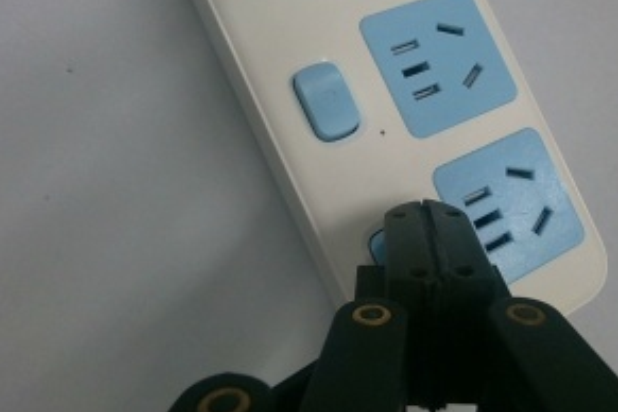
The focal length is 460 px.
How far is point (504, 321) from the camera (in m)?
0.068
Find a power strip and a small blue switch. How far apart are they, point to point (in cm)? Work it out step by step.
Power strip: pixel (379, 83), depth: about 11.7 cm
Small blue switch: pixel (319, 88), depth: about 11.3 cm
Gap across the image: about 1.5 cm
Depth gap = 11.7 - 11.3 = 0.4 cm
Straight-line distance = sqrt(gap across the image^2 + depth gap^2) = sqrt(1.5^2 + 0.4^2) = 1.6 cm
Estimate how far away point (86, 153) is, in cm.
12.2
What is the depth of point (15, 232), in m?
0.116
